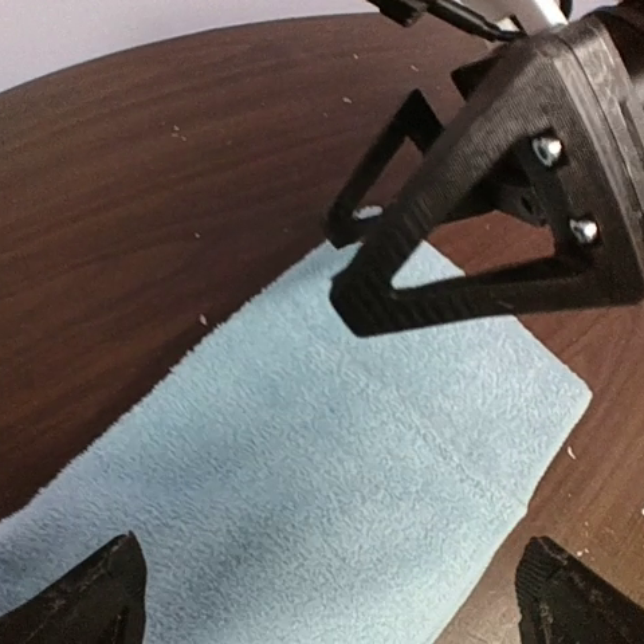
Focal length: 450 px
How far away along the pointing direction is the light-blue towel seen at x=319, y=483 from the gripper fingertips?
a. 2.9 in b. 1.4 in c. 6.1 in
a
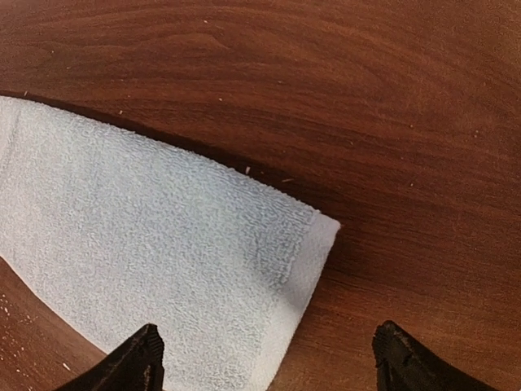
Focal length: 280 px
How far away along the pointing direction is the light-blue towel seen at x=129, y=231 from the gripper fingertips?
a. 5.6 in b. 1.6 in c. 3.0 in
c
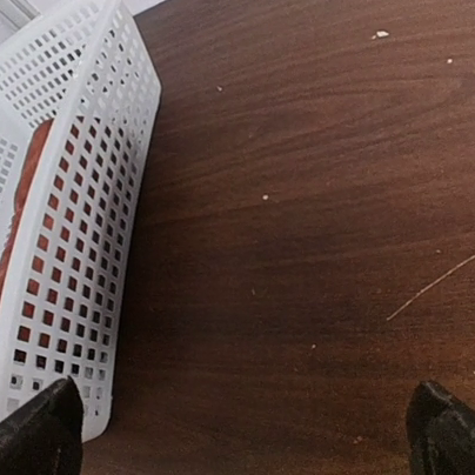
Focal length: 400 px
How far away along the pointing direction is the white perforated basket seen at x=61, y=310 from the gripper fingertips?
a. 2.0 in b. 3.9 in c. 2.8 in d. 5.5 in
c
